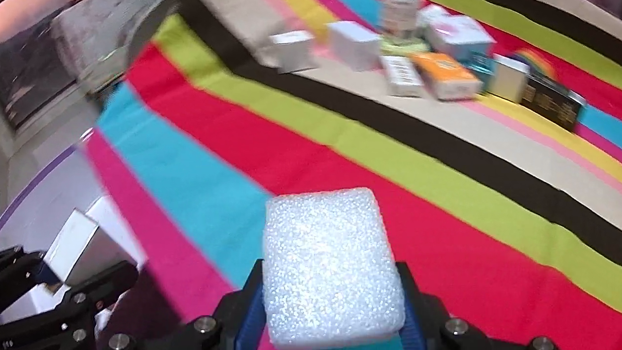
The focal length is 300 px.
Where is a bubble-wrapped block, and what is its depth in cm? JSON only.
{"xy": [330, 266], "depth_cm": 10.4}
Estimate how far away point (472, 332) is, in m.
0.071
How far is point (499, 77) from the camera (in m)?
0.300
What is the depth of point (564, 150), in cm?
25.4
